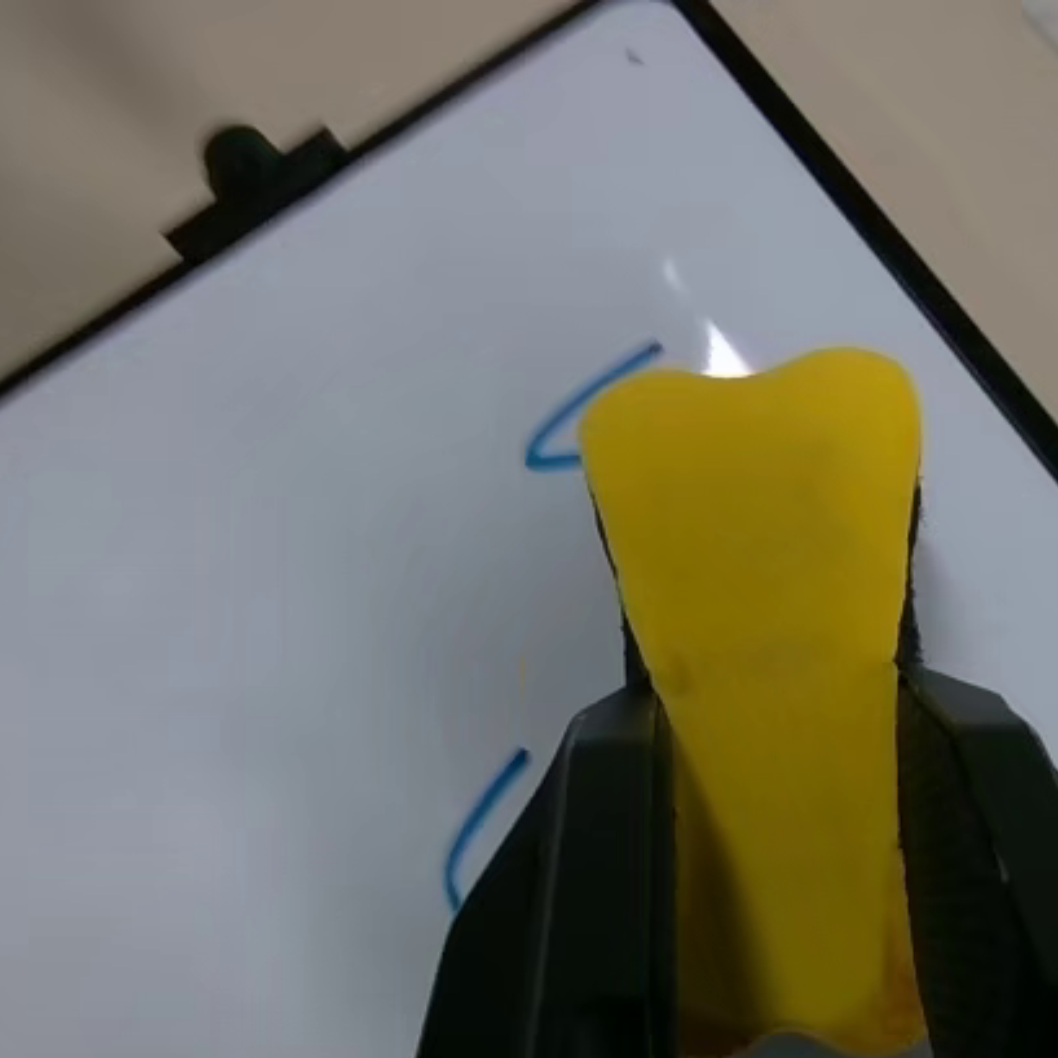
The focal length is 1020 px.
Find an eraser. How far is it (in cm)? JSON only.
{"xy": [756, 598], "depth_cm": 9.9}
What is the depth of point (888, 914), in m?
0.092
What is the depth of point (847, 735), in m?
0.095
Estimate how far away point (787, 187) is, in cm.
16.6
